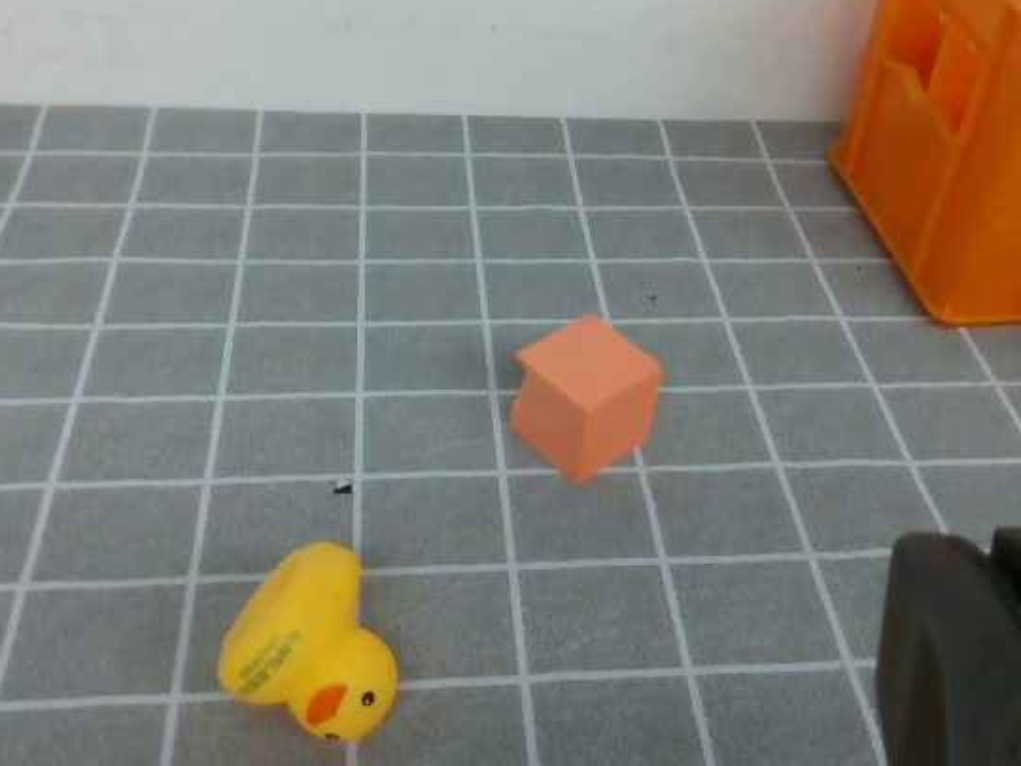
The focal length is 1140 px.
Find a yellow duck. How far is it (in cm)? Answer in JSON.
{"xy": [295, 647], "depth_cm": 29.6}
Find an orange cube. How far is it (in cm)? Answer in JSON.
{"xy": [588, 392], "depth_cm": 37.7}
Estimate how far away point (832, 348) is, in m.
0.462
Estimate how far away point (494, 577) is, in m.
0.363
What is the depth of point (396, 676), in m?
0.316
